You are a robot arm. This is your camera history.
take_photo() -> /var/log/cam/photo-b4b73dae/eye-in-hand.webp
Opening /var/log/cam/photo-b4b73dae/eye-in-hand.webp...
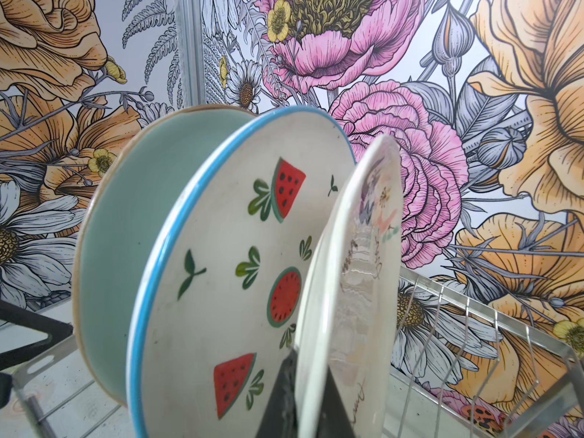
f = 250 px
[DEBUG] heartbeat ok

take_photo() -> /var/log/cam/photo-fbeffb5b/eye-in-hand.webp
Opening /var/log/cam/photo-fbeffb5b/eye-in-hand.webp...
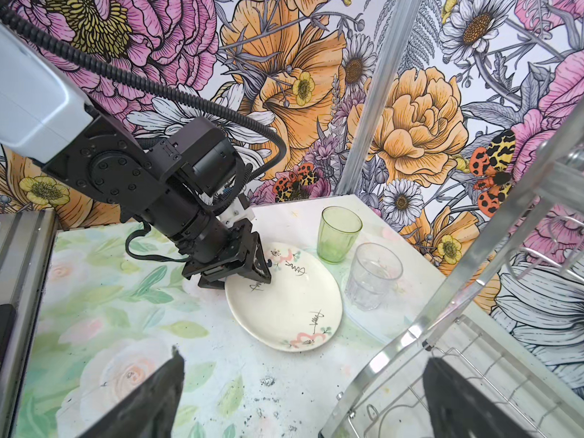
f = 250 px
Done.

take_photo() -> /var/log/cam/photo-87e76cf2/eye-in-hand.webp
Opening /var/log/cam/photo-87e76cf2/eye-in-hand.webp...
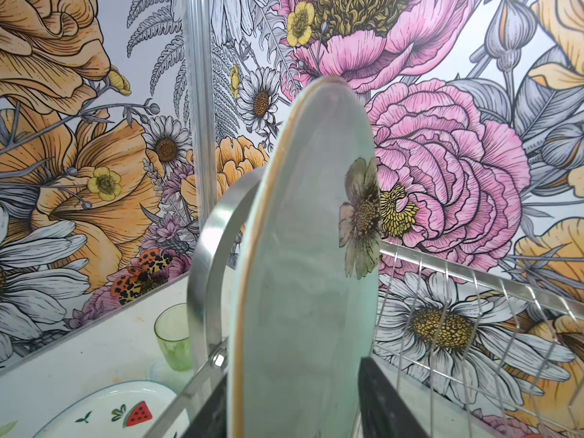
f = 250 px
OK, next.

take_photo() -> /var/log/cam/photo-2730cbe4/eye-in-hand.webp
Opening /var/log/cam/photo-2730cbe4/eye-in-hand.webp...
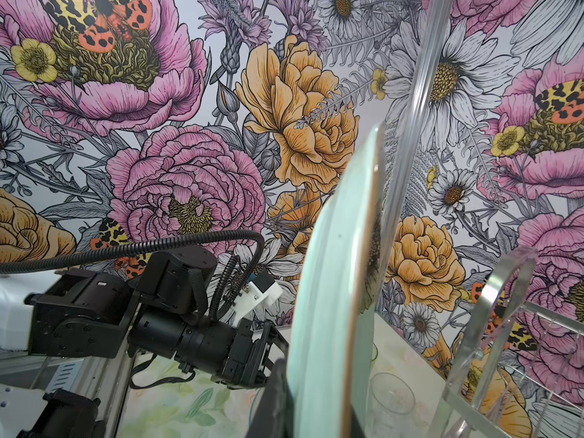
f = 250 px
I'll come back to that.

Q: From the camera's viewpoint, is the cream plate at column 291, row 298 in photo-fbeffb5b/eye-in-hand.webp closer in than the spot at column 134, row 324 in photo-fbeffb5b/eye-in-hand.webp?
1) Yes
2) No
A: 2
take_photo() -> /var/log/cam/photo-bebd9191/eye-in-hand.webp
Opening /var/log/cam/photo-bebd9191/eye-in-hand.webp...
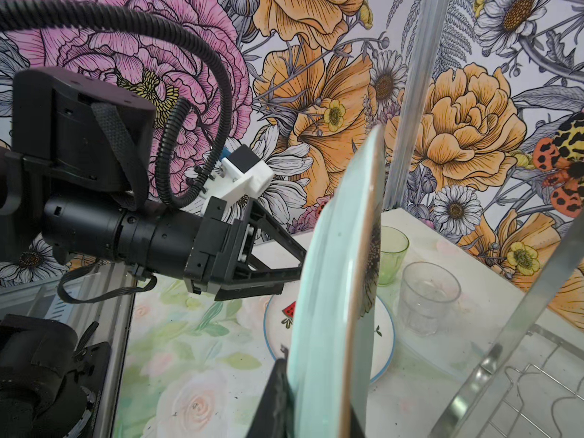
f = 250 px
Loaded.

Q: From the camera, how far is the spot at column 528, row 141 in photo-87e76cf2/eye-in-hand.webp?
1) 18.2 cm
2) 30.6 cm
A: 2
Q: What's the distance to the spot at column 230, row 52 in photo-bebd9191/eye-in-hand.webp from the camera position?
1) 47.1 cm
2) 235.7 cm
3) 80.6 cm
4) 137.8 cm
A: 1
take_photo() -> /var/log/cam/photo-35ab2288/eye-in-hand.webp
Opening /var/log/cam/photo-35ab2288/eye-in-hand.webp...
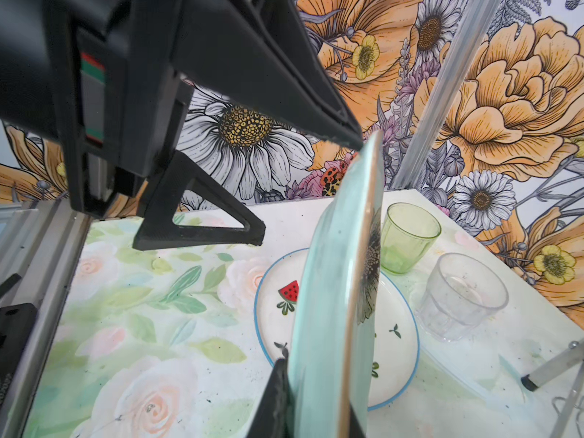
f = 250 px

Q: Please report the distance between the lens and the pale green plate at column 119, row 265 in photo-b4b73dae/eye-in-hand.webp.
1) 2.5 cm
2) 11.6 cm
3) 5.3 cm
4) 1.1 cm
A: 2
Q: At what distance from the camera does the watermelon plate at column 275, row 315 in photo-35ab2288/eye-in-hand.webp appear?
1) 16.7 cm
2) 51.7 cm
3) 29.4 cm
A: 3
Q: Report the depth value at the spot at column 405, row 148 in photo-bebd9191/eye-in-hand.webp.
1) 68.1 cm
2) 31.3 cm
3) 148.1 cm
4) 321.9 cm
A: 1
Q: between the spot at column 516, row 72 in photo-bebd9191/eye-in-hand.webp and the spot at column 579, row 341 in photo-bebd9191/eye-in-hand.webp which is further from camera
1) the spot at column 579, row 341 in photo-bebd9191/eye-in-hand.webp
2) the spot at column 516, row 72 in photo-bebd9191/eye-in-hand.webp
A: 2
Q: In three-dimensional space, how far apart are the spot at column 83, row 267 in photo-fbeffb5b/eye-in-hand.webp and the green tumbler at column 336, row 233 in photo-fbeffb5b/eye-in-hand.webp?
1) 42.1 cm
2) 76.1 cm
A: 1
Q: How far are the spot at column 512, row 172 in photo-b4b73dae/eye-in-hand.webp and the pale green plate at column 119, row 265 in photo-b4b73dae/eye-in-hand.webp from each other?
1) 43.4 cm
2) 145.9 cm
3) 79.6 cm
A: 1
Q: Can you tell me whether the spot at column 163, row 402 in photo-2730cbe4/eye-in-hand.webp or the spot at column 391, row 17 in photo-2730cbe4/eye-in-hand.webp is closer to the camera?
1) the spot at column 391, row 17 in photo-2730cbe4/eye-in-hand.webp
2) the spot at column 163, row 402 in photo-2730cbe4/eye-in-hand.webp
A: 2
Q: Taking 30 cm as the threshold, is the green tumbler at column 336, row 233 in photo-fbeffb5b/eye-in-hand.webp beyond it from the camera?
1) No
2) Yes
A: 2
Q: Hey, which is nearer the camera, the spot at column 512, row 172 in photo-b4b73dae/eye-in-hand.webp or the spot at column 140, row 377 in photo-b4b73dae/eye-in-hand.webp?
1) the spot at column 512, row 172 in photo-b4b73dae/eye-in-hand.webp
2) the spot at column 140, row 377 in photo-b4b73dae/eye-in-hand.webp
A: 2
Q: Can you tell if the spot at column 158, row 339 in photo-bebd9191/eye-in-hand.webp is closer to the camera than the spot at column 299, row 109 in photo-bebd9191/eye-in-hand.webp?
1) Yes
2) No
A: 1
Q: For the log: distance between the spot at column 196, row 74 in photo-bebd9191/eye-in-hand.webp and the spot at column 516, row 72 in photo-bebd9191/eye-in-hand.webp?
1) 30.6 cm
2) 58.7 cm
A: 2
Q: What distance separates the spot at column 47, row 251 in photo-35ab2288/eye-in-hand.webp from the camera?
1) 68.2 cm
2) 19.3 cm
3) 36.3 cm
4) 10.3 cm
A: 3
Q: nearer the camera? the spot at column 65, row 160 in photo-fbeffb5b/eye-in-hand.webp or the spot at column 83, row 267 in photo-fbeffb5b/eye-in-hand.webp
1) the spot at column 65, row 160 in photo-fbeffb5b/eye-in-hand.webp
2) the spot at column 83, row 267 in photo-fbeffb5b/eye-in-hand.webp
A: 1
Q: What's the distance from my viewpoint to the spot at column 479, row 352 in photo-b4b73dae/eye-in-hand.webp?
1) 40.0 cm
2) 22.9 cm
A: 1
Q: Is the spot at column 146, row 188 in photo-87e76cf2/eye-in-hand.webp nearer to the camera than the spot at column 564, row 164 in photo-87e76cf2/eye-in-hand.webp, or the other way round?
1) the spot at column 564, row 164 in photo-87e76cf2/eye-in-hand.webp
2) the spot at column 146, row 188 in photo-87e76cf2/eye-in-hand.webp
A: 1
